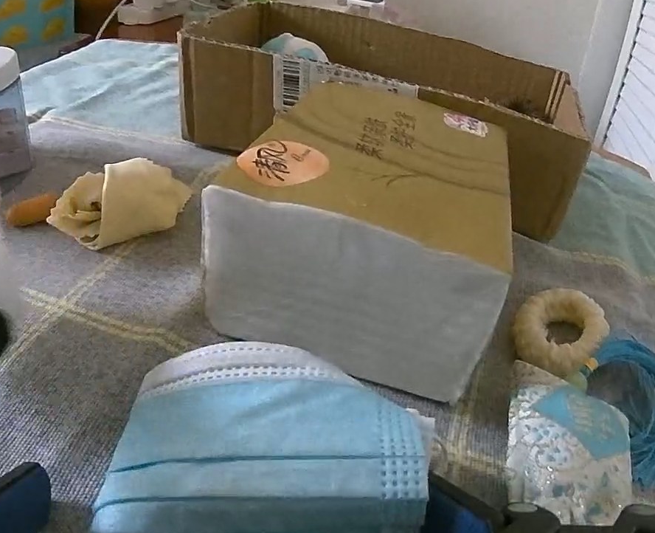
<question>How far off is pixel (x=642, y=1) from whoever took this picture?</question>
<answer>The camera is separated from pixel (x=642, y=1) by 71.3 centimetres.</answer>
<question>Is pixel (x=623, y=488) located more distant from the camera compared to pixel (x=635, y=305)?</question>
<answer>No.</answer>
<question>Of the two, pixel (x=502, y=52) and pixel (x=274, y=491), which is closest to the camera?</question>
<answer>Checking pixel (x=502, y=52) against pixel (x=274, y=491), the one with less depth is pixel (x=274, y=491).</answer>
